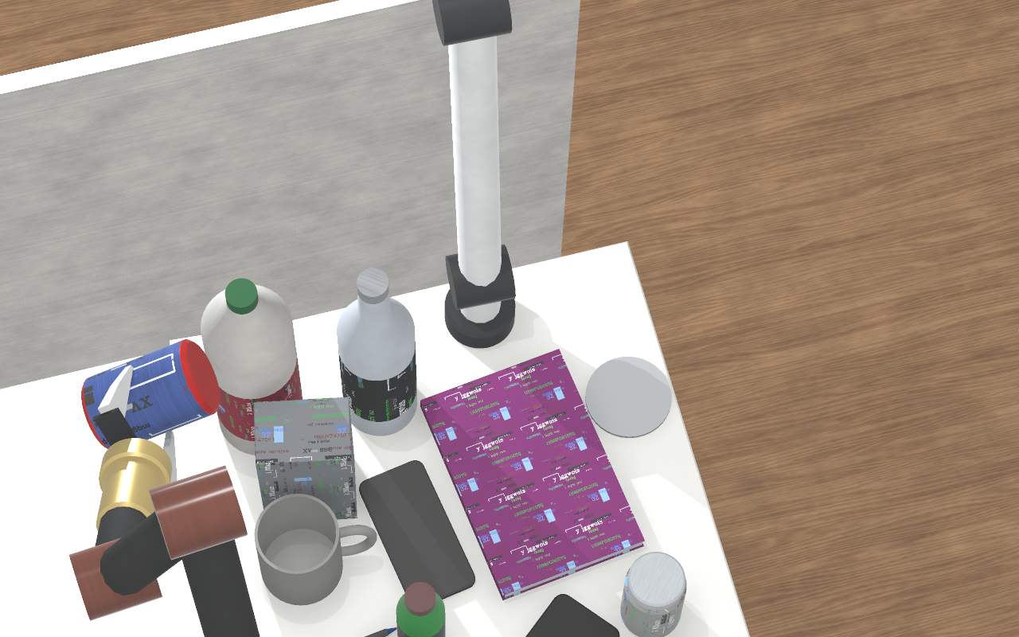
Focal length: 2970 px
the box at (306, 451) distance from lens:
9.4 feet
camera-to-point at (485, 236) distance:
9.5 feet
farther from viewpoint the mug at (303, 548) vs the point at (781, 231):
the point at (781, 231)
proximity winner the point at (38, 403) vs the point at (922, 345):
the point at (38, 403)
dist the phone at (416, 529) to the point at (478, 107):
1.7 feet
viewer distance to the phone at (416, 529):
9.8 feet
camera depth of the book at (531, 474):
9.9 feet
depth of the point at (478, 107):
8.8 feet
